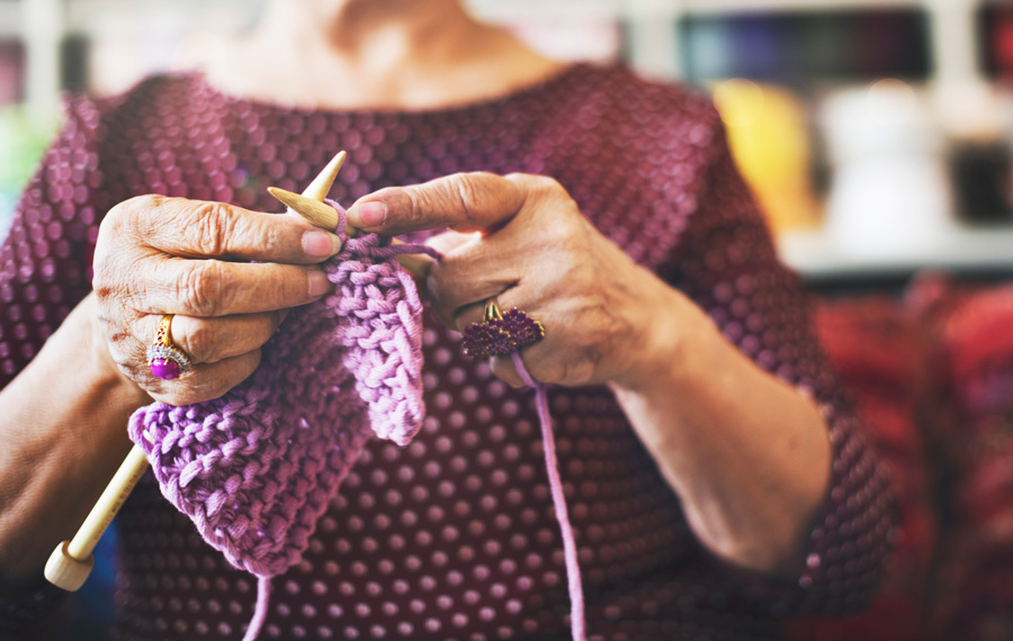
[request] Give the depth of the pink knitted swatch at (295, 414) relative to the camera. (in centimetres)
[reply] 41.1 centimetres
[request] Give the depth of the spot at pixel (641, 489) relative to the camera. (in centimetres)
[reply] 60.3 centimetres
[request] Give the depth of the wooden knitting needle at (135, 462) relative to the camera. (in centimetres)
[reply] 39.5 centimetres
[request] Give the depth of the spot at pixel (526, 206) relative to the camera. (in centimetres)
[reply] 42.6 centimetres
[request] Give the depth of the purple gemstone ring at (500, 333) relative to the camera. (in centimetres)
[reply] 41.9 centimetres
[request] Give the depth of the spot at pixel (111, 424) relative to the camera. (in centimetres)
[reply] 39.8 centimetres
